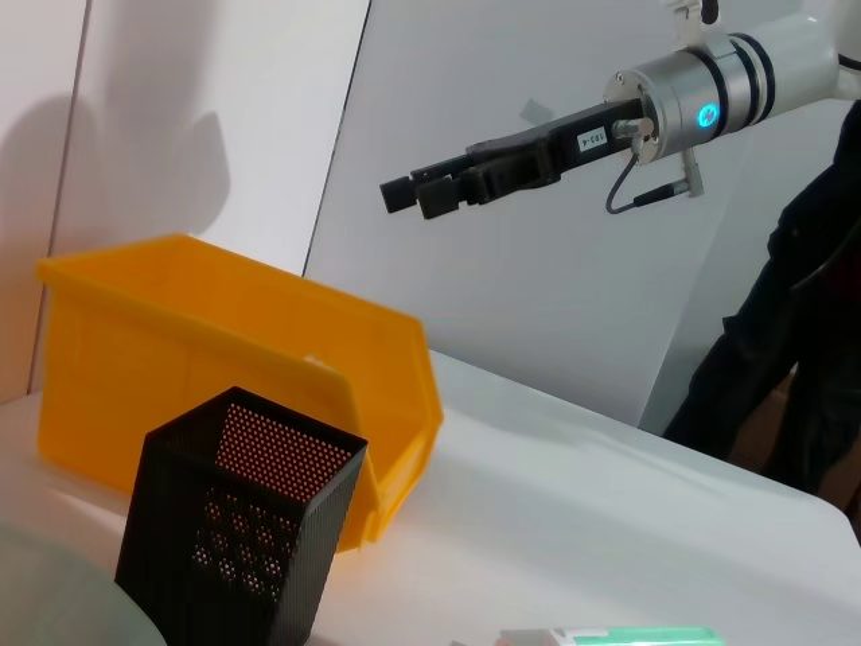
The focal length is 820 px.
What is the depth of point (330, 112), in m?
0.83
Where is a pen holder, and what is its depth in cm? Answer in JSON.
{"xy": [244, 526], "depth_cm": 32.6}
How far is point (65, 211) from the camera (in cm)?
51.9
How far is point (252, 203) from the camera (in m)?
0.75
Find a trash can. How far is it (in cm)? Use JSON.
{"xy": [203, 338], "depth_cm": 42.8}
